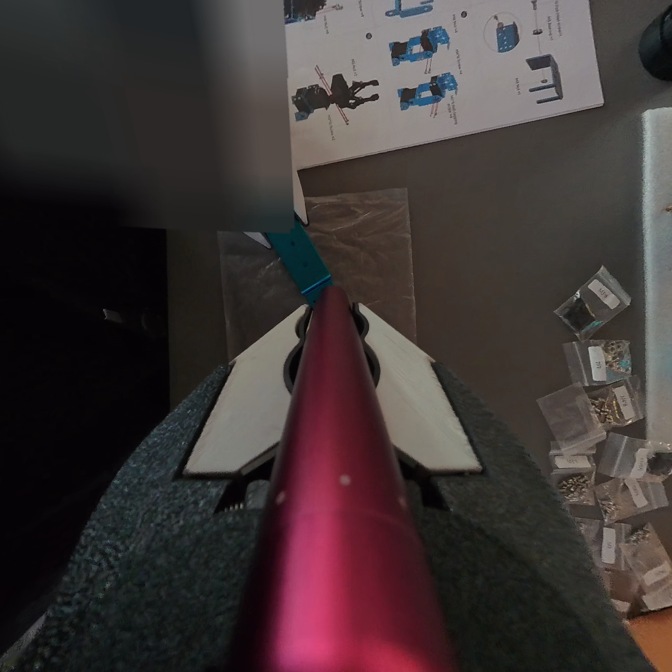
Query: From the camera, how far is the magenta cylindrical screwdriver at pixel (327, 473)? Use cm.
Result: Looks like 4.2 cm.
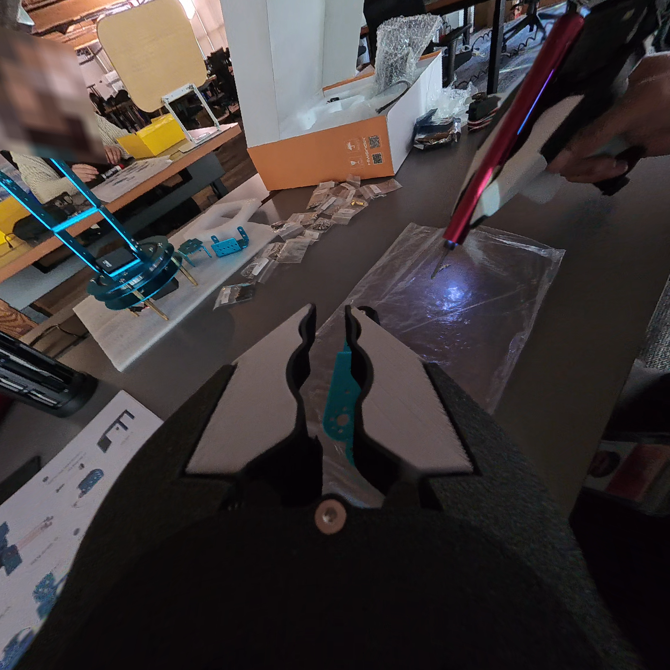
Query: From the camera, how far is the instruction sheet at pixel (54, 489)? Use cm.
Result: Looks like 27.1 cm.
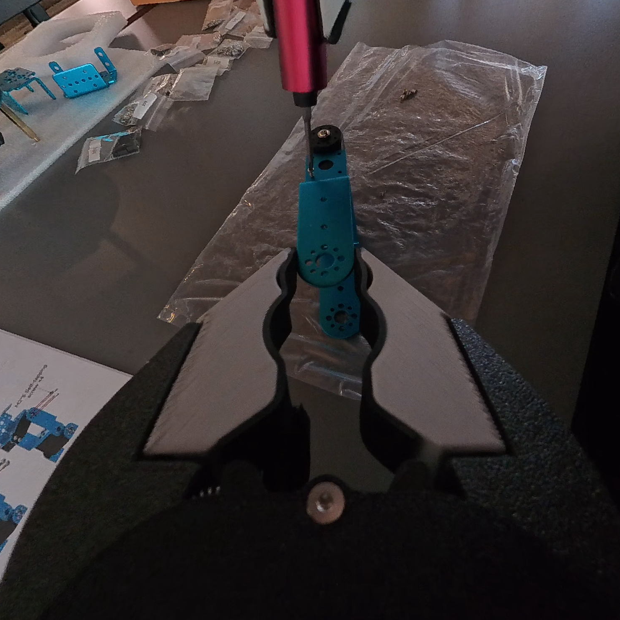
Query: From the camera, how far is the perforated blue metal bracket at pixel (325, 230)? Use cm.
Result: Looks like 14.9 cm.
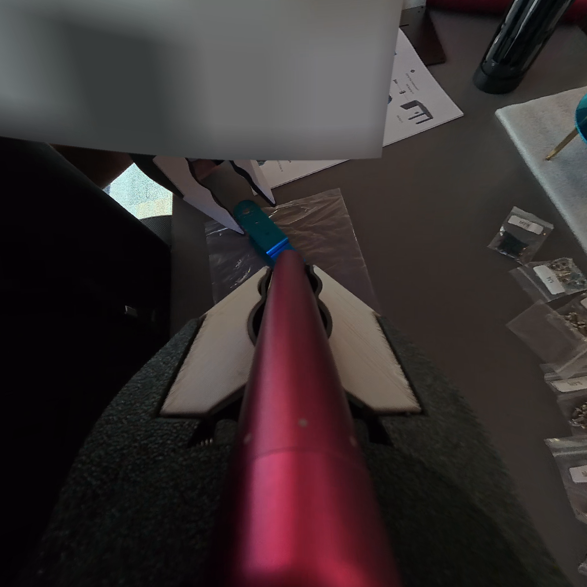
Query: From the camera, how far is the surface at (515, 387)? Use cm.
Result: Looks like 21.8 cm.
